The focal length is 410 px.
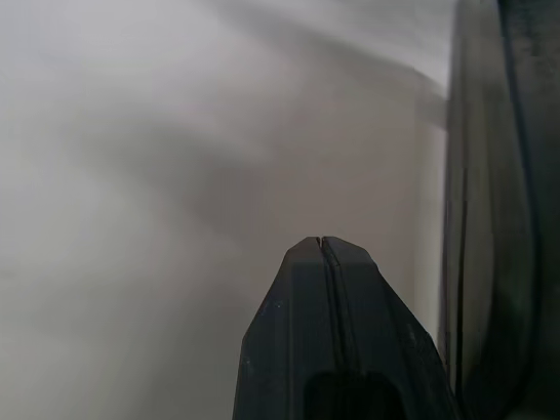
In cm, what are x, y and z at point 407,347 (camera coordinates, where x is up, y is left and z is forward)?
(-2.1, -2.0, 6.2)

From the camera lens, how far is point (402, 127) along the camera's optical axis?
0.193 metres

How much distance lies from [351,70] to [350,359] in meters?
0.185

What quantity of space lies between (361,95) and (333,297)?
0.157 meters

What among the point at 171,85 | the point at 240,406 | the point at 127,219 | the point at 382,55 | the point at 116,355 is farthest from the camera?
the point at 382,55

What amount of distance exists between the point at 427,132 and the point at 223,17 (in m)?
0.124

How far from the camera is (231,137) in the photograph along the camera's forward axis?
172 millimetres

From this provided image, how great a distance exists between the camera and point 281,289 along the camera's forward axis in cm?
7.1

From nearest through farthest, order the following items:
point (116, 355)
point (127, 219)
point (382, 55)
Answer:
point (116, 355) < point (127, 219) < point (382, 55)

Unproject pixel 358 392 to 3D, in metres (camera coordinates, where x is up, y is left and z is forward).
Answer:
(-0.027, -0.012, 0.060)

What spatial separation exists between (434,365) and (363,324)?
0.039 feet

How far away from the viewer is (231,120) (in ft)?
0.583

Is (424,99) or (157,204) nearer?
(157,204)

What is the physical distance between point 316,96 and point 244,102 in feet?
0.118

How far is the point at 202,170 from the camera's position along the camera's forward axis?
0.523ft

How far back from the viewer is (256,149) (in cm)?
17.1

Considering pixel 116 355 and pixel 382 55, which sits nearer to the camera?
pixel 116 355

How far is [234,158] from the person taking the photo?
16.6 centimetres

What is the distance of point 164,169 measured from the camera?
0.156 meters

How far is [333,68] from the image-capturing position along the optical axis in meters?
0.214

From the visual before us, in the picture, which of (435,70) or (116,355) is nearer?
(116,355)

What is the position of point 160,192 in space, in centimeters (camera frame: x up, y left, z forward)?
(0.7, 4.3, 15.0)

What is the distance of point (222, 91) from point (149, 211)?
0.072 m
